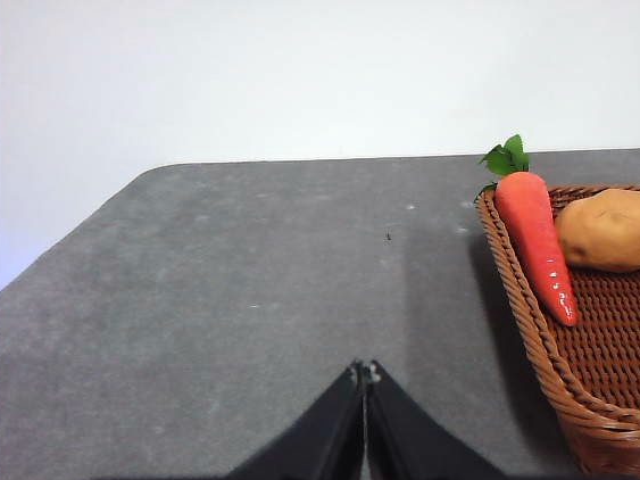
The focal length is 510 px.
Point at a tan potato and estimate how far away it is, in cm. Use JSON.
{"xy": [617, 230], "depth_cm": 39.2}
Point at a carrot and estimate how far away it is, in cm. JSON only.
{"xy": [521, 193], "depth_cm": 42.3}
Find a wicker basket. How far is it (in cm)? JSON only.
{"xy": [630, 378], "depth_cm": 31.1}
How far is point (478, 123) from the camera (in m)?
0.758
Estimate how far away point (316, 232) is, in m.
0.542
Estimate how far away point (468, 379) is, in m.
0.329
